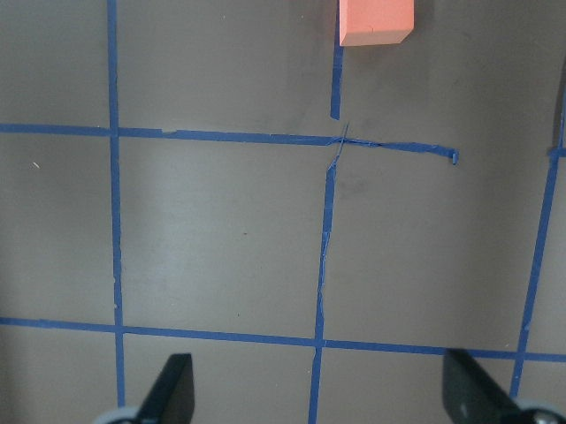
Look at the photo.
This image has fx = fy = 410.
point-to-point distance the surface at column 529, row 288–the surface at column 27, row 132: 23.7 inches
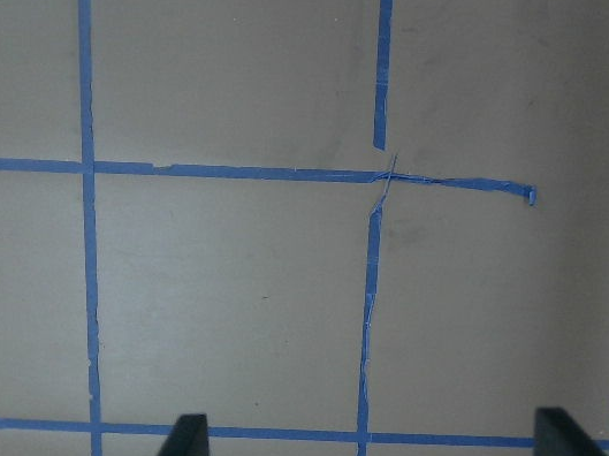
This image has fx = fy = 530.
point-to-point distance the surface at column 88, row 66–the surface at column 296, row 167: 7.5 inches
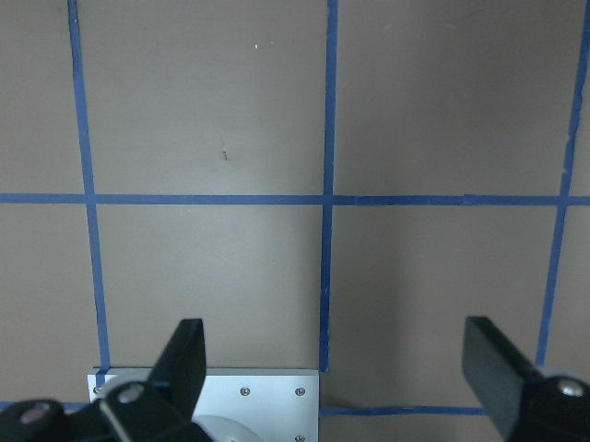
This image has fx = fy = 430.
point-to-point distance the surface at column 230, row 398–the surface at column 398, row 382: 7.4 inches
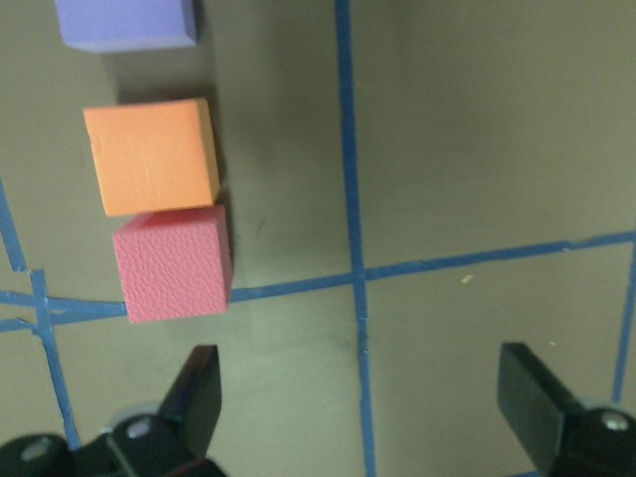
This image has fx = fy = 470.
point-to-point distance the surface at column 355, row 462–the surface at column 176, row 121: 10.6 inches
